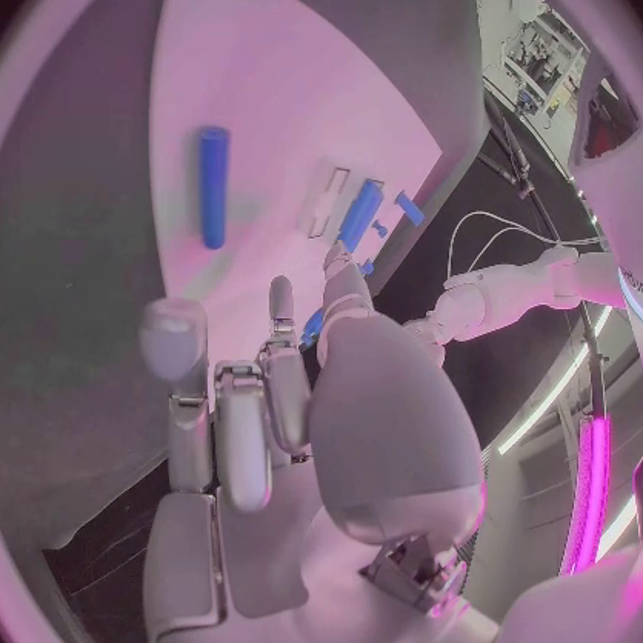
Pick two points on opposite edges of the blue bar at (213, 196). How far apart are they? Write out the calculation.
Physical size ~ 4.7 cm
Edge pixels: (213, 128), (213, 248)
Apparent size = 248 - 128 = 120 px
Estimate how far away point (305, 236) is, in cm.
17.9
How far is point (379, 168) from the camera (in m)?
0.180
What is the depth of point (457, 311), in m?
0.355
